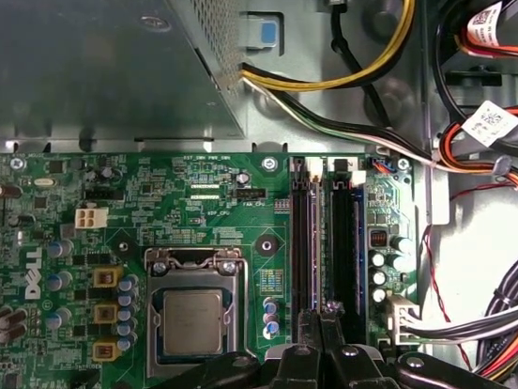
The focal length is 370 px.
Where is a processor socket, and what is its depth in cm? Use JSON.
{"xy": [190, 317], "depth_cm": 18.9}
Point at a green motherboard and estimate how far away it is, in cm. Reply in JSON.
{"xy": [213, 194], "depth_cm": 19.9}
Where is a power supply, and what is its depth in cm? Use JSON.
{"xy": [91, 54], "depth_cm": 8.8}
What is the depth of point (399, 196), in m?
0.204
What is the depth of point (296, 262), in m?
0.196
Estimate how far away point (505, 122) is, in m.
0.127
